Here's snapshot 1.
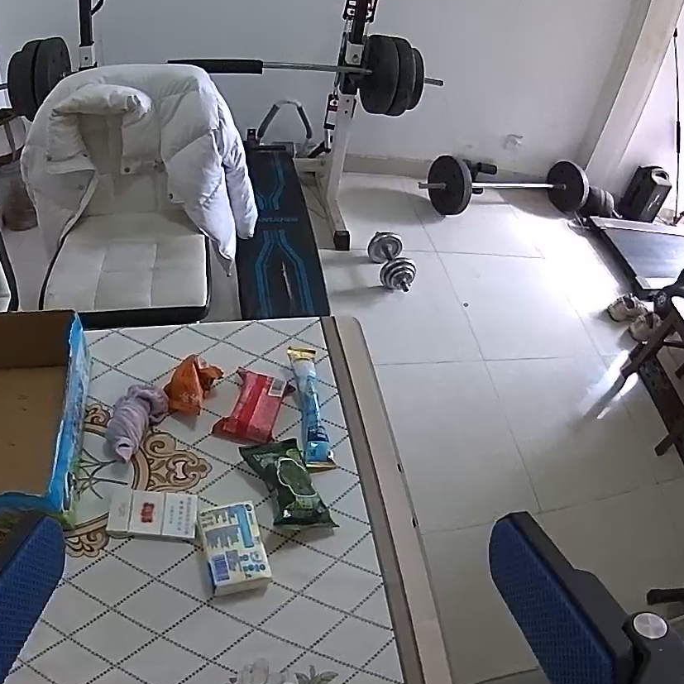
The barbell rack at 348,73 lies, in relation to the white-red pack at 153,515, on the right side of it in the image.
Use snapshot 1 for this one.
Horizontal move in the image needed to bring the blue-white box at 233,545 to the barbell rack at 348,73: right.
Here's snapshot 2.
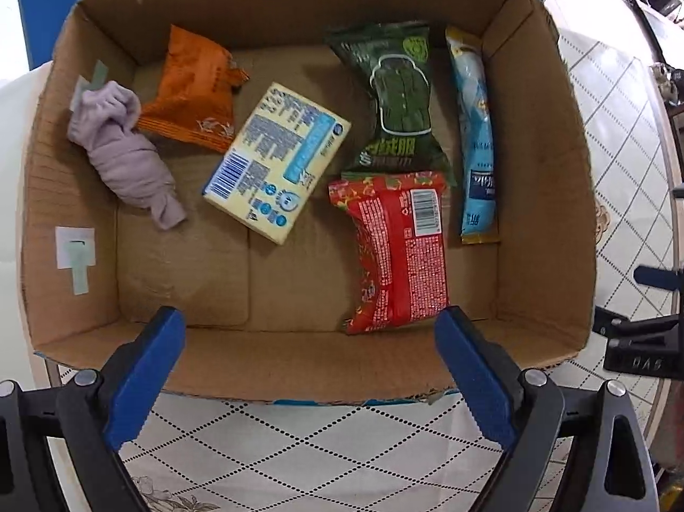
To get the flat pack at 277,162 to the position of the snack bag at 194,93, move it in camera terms 0.058 m to the left, 0.050 m up and 0.002 m back.
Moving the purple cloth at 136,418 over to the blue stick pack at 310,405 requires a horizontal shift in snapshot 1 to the right.
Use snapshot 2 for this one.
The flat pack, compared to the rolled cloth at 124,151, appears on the right side in the image.
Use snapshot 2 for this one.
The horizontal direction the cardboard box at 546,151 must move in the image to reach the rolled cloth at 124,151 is left.
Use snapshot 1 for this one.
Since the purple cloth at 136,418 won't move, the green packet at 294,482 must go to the left in the image to meet it.
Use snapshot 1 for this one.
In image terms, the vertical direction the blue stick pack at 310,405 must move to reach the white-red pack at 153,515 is down.
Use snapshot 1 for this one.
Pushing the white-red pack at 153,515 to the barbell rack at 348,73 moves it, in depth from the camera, farther
